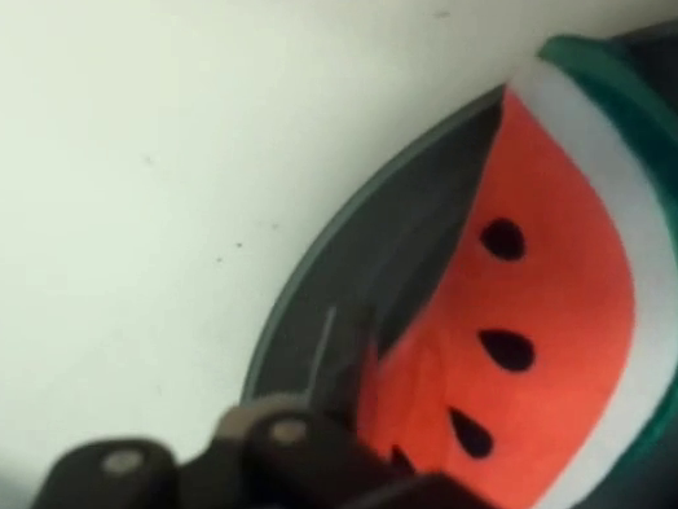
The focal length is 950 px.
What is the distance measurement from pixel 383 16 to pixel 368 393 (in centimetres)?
9.3

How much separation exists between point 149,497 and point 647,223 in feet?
0.276

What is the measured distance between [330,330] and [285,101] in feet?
0.278

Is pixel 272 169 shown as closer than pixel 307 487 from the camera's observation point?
No

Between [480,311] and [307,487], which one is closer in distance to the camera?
[307,487]

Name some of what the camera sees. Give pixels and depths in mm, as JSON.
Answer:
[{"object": "watermelon slice", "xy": [569, 289], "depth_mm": 152}]

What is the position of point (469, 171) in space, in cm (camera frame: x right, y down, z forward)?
(2.5, -1.6, 18.2)

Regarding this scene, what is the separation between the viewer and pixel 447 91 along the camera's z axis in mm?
205

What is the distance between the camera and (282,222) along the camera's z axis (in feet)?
0.755

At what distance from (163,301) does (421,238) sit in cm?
8.1

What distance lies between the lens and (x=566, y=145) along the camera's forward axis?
0.471 ft

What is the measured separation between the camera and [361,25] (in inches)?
8.01

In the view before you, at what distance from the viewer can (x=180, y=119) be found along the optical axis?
0.739 feet

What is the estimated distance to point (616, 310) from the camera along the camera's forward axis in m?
0.152

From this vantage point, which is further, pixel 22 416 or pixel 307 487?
pixel 22 416

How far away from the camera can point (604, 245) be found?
0.481 ft

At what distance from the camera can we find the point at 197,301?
0.810 ft

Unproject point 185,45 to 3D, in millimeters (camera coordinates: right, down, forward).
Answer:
(-34, -47, 217)
